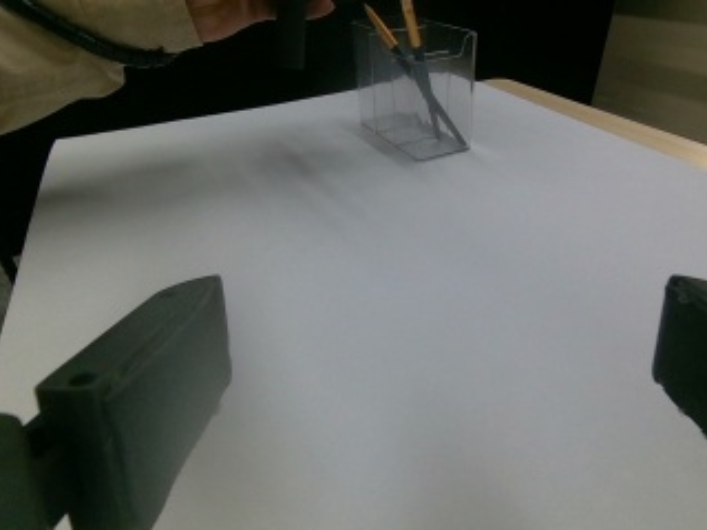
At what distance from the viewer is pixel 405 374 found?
0.738 feet

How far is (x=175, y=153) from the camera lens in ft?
1.604

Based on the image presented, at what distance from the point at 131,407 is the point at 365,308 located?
0.678ft

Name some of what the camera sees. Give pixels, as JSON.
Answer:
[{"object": "clear holder", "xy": [418, 89]}]

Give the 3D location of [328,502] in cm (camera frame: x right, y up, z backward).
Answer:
(-0.9, -8.8, -17.9)

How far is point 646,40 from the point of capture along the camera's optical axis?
4.049 feet

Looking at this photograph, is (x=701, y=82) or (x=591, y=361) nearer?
(x=591, y=361)

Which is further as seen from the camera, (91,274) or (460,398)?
(91,274)

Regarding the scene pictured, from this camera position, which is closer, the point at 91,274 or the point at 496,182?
the point at 91,274

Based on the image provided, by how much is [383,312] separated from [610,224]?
176mm

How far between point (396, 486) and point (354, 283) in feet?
0.428

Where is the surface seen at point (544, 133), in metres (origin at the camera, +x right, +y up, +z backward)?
(0.186, 0.128, -0.451)

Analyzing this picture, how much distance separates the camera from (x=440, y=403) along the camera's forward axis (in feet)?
0.685

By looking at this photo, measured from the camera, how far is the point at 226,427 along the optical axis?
213mm

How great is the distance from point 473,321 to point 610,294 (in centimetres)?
8.1

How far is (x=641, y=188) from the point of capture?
0.348 meters

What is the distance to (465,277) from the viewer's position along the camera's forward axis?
0.924ft

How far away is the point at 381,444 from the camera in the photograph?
0.640ft
